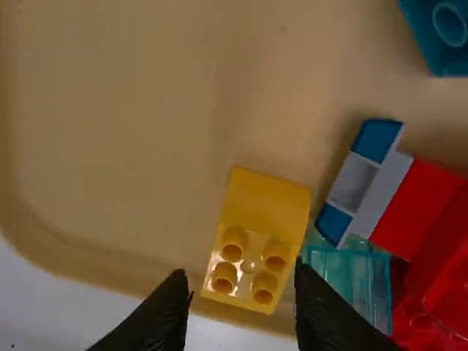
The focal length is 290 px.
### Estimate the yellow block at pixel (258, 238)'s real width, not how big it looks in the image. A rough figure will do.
approximately 32 mm

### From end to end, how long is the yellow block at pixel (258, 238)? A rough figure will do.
approximately 56 mm

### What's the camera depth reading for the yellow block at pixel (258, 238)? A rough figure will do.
approximately 107 mm

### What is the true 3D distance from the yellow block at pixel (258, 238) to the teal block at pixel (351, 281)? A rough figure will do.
approximately 43 mm

